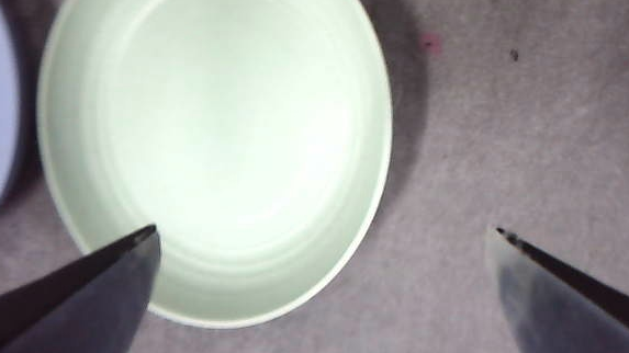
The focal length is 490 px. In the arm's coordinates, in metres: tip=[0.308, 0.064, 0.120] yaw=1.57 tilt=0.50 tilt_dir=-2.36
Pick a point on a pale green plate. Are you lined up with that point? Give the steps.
Pale green plate: at (213, 103)
Spot straight below the gripper: (414, 193)
Gap right in the picture: about -0.109 m
Gap up in the picture: about 0.043 m
Picture right, in the arm's axes = (cos(yaw), sin(yaw)) = (cos(1.57), sin(1.57)) = (0.001, 1.000)
Picture up, in the arm's axes = (-sin(yaw), cos(yaw)) = (-1.000, 0.001)
Move = gap right * picture right + gap up * picture up = -0.109 * (0.001, 1.000) + 0.043 * (-1.000, 0.001) = (-0.043, -0.109) m
Target = tip + move = (0.308, 0.064) + (-0.043, -0.109) = (0.265, -0.045) m
Distance to move = sqrt((-0.043)^2 + (-0.109)^2) = 0.117 m
Lined up (within 0.02 m)? 0.117 >= 0.02, so no
